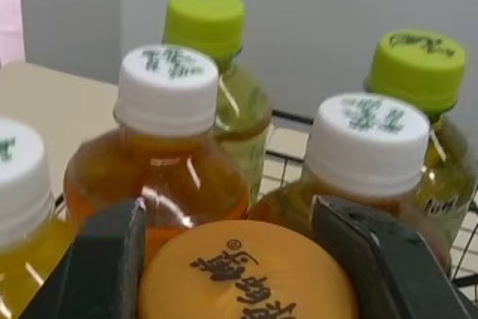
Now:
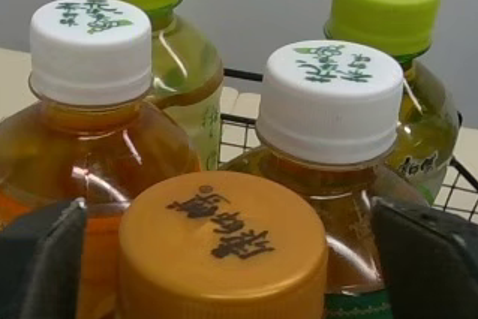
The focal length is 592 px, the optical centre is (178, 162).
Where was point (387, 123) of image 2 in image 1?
[413, 167]
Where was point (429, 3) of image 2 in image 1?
[456, 68]
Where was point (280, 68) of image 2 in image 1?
[329, 115]
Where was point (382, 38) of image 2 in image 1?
[414, 95]
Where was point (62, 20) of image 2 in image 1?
[147, 64]
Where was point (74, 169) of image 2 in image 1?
[144, 188]
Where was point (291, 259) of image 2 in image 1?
moved
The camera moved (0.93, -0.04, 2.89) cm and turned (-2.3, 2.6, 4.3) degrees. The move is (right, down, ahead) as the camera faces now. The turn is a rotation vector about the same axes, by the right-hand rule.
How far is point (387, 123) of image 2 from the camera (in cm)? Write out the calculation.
In image 1: (413, 167)
Lens distortion: small
Without the rotation = (413, 167) rotated by (2.3, -2.6, -4.3) degrees = (382, 127)
Disparity in x = 382 − 387 = -5 px, too small to triangulate
Depth ≈ 12.9 cm
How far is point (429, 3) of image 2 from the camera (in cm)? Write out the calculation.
In image 1: (456, 68)
Lens distortion: small
Without the rotation = (456, 68) rotated by (2.3, -2.6, -4.3) degrees = (417, 26)
Disparity in y = 26 − 3 = 23 px
Pixels from centre = 26 − 162 = -136 px
Depth = (focal length × move down − pixels from centre × move ahead) / disparity = (592 × (-0.04) − (-136) × 2.89) / 23 = (-23.68 − (-393.04)) / 23 = 369.36 / 23 = 16.1 cm
